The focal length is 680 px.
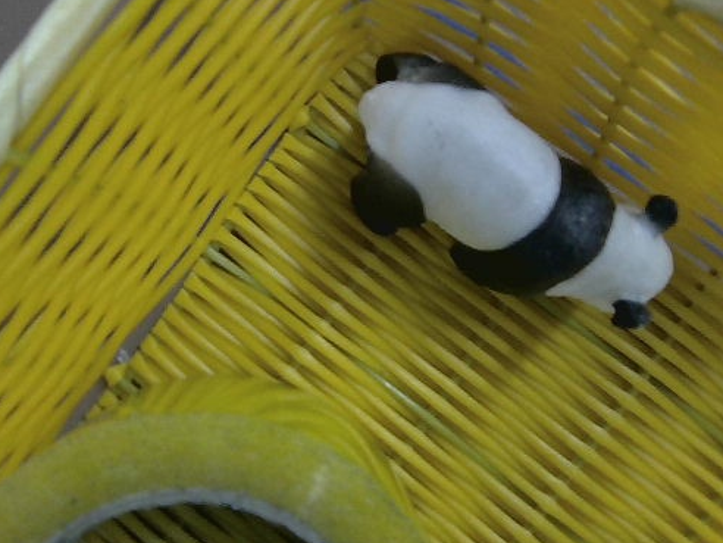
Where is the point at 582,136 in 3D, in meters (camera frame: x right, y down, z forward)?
(0.055, -0.034, 0.171)

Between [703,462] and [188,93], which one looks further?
[703,462]

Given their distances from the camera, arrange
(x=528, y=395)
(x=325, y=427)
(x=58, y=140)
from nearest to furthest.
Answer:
(x=58, y=140)
(x=325, y=427)
(x=528, y=395)

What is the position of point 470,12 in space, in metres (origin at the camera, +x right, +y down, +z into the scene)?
(0.026, -0.061, 0.159)

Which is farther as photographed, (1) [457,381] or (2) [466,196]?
(1) [457,381]

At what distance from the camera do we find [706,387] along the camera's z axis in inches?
7.40

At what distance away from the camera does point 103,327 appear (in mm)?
168

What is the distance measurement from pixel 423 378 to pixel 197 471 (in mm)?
75

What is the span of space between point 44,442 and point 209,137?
9.1 cm

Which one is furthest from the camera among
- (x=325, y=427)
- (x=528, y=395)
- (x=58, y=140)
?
(x=528, y=395)

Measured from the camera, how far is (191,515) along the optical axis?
178 mm

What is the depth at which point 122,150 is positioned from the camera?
0.142m

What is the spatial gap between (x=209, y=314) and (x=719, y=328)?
0.138 meters

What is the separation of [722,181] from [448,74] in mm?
67

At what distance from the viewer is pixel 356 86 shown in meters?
0.182

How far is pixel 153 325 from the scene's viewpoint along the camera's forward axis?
0.182 metres

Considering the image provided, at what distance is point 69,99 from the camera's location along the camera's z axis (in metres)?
0.126

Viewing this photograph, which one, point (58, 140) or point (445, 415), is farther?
point (445, 415)

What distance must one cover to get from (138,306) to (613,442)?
0.131 metres

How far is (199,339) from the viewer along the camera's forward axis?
7.09 inches

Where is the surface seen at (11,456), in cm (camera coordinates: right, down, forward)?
(-8.9, 4.7, 16.8)

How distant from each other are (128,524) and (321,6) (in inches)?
5.57

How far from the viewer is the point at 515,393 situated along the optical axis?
0.615 ft
